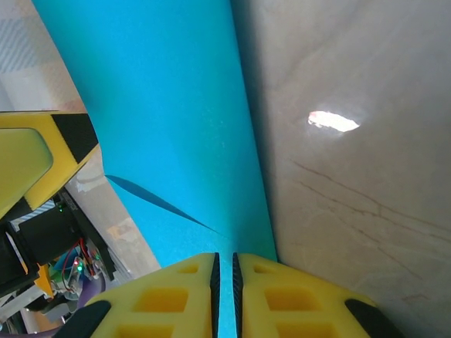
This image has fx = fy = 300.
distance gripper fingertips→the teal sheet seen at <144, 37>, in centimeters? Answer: 6.9
